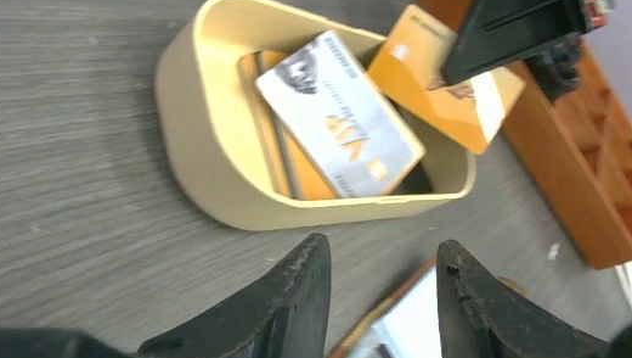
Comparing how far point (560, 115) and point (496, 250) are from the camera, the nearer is point (496, 250).
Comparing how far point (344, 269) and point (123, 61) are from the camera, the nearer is point (123, 61).
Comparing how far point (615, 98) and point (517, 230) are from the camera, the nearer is point (517, 230).
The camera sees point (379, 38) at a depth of 30.2 cm.
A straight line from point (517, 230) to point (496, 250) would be 4.9 cm long.
